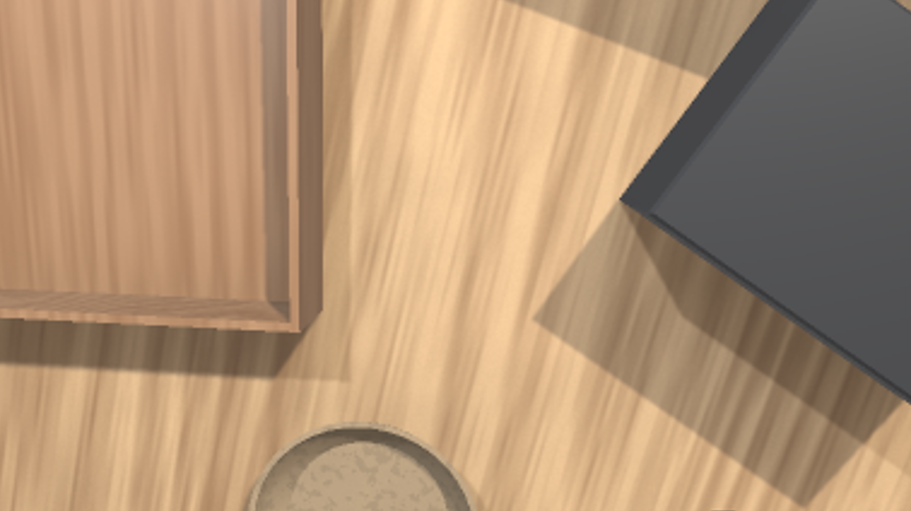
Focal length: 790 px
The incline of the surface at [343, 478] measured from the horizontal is 0 deg.
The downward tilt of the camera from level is 81 deg.
